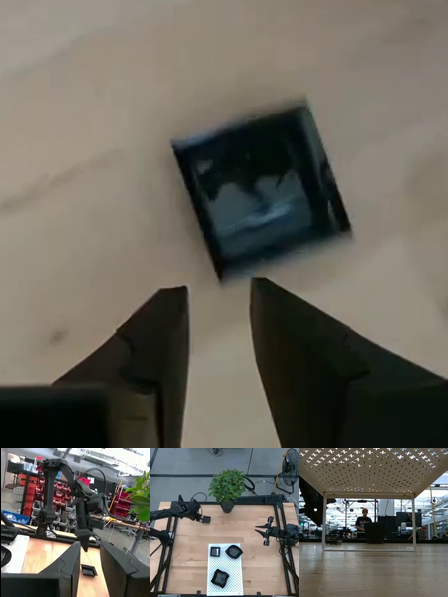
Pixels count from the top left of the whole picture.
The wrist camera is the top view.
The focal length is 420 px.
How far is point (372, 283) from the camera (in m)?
0.195
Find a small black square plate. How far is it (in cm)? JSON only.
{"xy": [264, 190], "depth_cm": 17.9}
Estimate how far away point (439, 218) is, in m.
0.201
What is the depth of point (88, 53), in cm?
18.5
